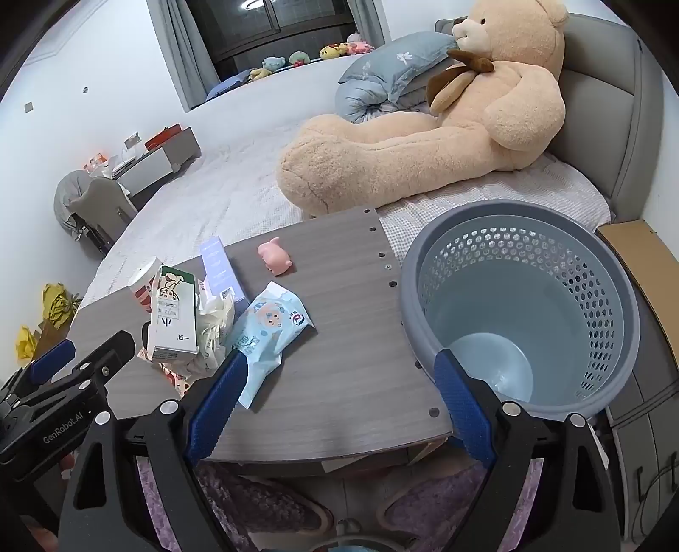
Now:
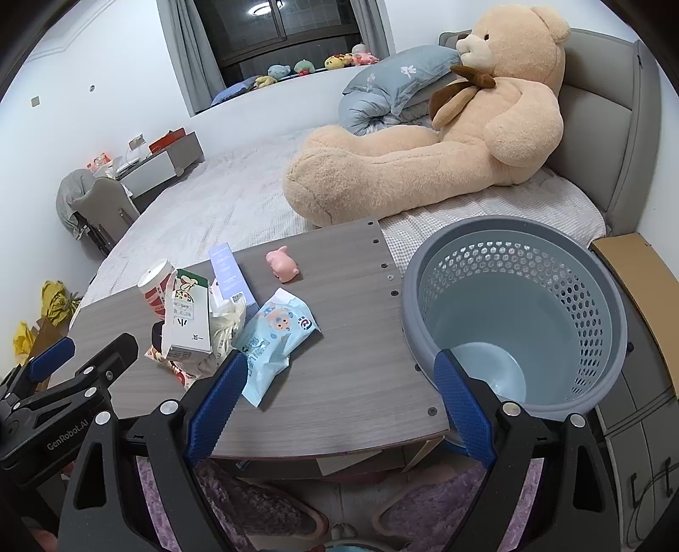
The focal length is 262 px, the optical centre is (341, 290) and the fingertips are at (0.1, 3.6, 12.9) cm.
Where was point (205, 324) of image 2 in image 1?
[191, 323]
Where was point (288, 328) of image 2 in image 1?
[279, 324]
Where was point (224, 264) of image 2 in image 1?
[214, 259]
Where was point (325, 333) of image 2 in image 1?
[319, 329]
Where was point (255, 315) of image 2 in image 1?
[244, 311]
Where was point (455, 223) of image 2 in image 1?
[456, 209]
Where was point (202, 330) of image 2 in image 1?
[188, 330]
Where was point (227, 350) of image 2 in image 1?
[215, 349]
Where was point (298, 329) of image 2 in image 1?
[289, 325]
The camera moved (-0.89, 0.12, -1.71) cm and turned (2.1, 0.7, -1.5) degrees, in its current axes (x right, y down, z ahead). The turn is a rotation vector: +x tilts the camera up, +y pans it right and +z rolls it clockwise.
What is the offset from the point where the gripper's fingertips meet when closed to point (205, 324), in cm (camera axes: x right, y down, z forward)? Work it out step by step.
Same point in image 1: (191, 323)
Lens distortion: too large to triangulate
Estimated depth ≈ 20.2 cm
Right of the camera ≈ -11.7 cm
Down from the camera ≈ 3.0 cm
From the fingertips = (right, down, depth) − fingertips = (-11.7, 3.0, 20.2) − (0.1, 3.6, 12.9) = (-11.8, -0.6, 7.3) cm
Between the fingers? no
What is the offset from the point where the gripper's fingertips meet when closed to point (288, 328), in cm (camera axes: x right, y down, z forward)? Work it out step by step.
Same point in image 1: (279, 324)
Lens distortion: small
Corrected for the turn = (279, 324) rotated by (-2.1, -0.7, 1.5) degrees = (274, 332)
Shift in x = 274 − 288 = -14 px
Pixels from centre = 274 − 341 = -67 px
Depth = (focal length × move right − pixels from centre × move ahead) / shift = (262 × (-0.89) − (-67) × (-1.71)) / (-14) = (-233.18 − 114.57) / (-14) = -347.75 / (-14) = 24.8 cm
Right of the camera ≈ -5.1 cm
Down from the camera ≈ 3.8 cm
From the fingertips = (right, down, depth) − fingertips = (-5.1, 3.8, 24.8) − (0.1, 3.6, 12.9) = (-5.2, 0.2, 11.9) cm
Between the fingers? no
